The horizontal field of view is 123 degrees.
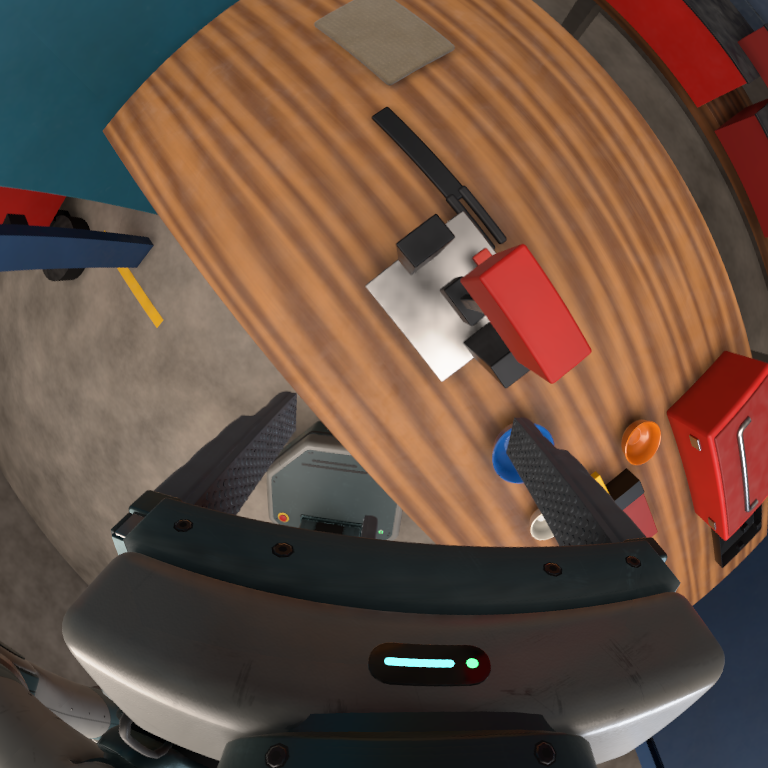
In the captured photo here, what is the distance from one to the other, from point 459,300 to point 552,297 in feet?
0.691

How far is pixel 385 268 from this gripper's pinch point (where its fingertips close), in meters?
0.383

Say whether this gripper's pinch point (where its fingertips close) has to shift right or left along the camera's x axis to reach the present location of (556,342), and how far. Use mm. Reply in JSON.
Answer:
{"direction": "right", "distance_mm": 75}

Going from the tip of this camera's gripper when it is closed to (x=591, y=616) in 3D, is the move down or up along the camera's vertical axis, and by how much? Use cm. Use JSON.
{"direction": "down", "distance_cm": 2.1}

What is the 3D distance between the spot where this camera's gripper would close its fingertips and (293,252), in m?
0.429

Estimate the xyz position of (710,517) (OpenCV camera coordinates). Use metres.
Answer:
(0.750, 0.306, 0.534)

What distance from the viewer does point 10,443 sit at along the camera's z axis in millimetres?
1754

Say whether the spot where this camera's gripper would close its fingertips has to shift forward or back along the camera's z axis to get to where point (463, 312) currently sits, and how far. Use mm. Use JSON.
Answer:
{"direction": "forward", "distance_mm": 161}

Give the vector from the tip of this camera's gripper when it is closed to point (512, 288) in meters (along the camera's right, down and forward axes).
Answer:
(0.050, -0.069, -0.047)

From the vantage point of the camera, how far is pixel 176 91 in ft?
1.469

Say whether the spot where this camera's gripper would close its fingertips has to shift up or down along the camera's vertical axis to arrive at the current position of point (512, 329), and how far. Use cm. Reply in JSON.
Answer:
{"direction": "up", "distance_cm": 5.1}

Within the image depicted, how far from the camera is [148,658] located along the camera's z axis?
34 mm

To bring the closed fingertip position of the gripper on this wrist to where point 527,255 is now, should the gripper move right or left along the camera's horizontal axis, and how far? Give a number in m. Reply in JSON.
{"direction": "right", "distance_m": 0.057}

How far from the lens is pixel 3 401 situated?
1.655 m

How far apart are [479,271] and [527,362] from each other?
6.0cm

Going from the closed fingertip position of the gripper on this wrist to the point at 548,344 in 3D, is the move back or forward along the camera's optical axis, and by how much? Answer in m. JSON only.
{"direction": "back", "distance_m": 0.041}

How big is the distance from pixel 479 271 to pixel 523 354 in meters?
0.053

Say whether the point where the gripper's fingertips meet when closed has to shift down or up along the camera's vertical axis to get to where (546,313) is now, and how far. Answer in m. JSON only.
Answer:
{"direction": "up", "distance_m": 0.058}

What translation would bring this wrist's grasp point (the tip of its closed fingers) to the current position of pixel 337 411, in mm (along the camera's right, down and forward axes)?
(-90, 23, 389)

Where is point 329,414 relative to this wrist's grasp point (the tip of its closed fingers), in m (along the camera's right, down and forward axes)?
(-0.104, 0.028, 0.391)
